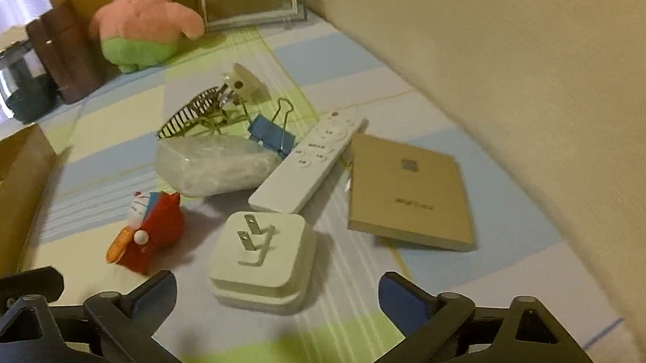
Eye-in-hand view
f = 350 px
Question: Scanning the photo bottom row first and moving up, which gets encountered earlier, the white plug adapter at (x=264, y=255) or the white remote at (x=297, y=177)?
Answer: the white plug adapter

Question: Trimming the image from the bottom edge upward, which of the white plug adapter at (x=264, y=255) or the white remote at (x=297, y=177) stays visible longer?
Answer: the white remote

